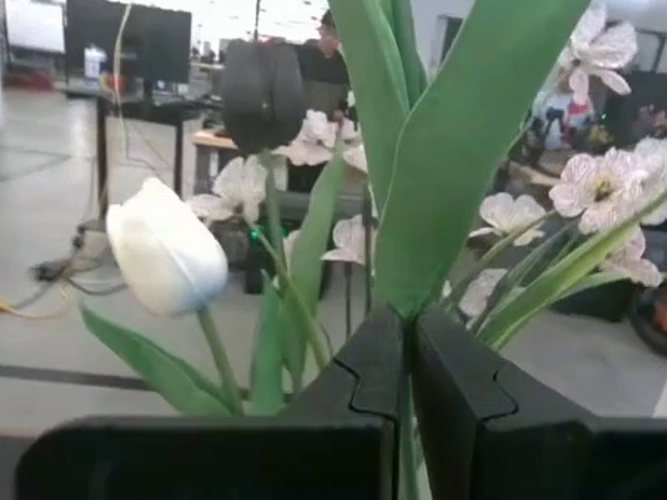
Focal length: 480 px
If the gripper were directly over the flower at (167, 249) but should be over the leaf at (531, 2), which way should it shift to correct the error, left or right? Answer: right
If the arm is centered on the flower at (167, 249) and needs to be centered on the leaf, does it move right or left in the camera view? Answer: right
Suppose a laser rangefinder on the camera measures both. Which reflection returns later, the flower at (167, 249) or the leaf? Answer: the flower
